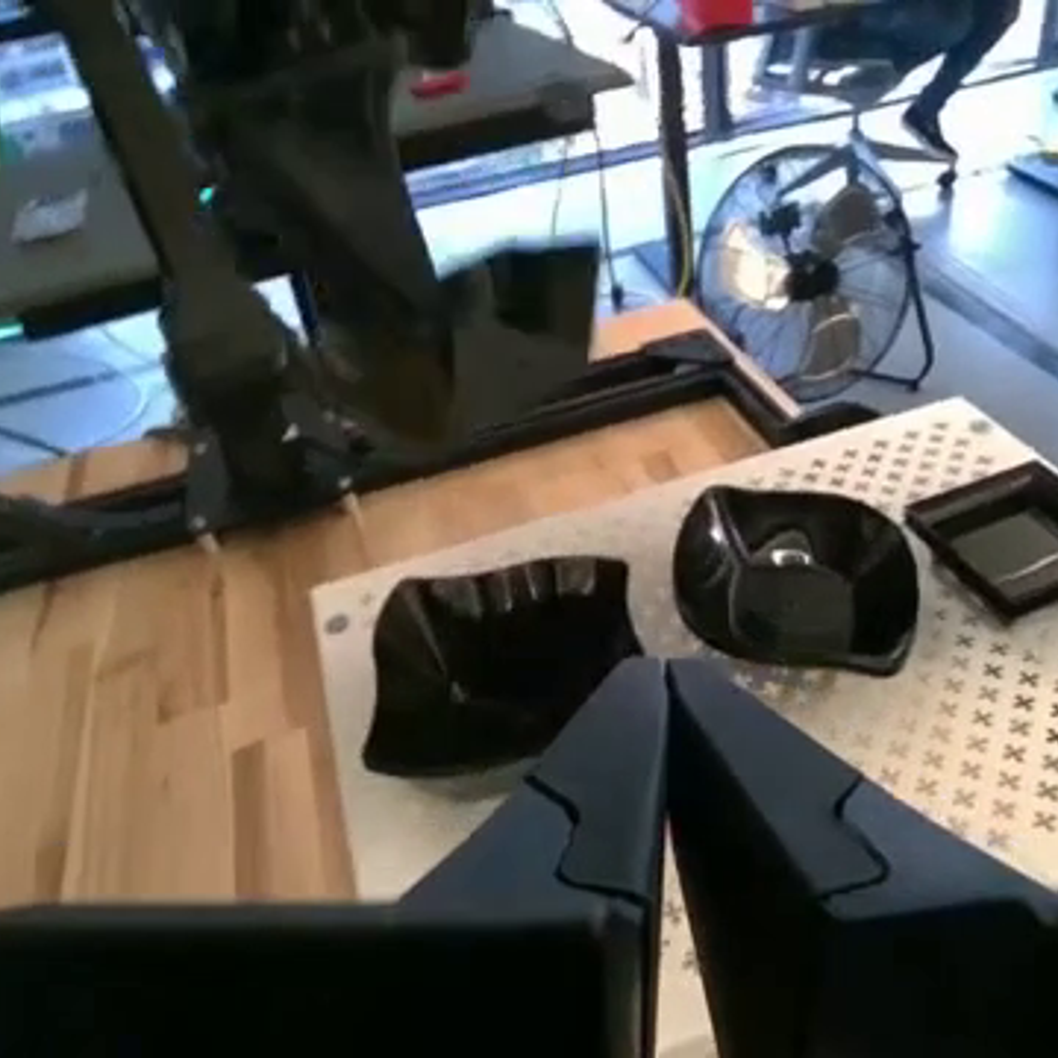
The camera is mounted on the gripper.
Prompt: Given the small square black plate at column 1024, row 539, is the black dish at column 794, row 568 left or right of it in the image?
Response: left

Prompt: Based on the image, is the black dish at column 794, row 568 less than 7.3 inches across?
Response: Yes

